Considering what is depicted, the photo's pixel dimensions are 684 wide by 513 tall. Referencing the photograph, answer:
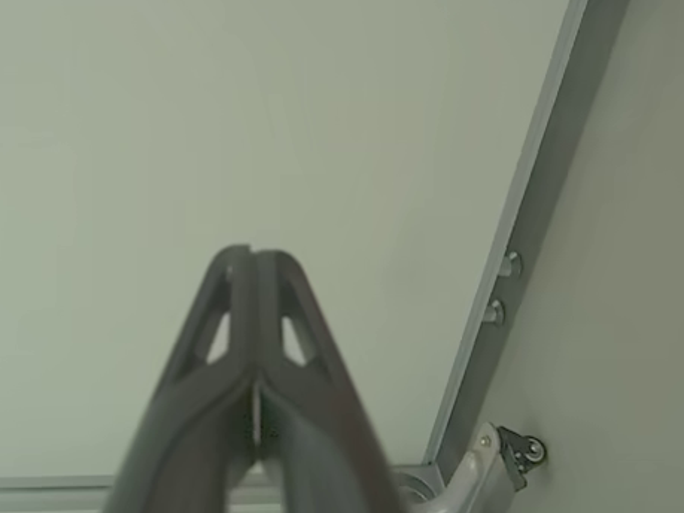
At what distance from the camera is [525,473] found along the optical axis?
99.3cm

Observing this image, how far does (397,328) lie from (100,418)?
42.7 centimetres

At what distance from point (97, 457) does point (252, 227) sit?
44.5cm

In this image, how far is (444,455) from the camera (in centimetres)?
119.7

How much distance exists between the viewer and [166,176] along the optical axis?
0.803m

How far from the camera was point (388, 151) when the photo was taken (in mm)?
844

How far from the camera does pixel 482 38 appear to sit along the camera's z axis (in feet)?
2.575

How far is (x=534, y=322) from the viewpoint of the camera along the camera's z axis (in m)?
1.032

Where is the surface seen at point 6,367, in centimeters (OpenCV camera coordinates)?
(-43.8, 14.8, 91.2)

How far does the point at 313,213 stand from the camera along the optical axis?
0.872 metres

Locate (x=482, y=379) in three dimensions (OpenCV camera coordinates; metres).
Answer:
(0.204, 0.184, 1.154)

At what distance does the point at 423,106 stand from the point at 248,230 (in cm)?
24.6

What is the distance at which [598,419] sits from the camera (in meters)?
0.893

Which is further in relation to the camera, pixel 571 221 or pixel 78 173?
pixel 571 221

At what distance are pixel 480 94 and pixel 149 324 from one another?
0.487 m

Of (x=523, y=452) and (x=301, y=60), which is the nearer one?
(x=301, y=60)

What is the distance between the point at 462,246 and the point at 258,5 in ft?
1.327

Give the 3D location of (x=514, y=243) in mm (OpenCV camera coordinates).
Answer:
(236, -18, 1066)

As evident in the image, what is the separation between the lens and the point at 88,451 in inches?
40.49

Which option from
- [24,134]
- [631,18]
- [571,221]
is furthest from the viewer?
[571,221]

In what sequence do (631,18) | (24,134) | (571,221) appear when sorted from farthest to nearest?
(571,221) → (631,18) → (24,134)

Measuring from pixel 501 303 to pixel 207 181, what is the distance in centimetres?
49.8

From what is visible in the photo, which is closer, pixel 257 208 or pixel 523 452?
pixel 257 208
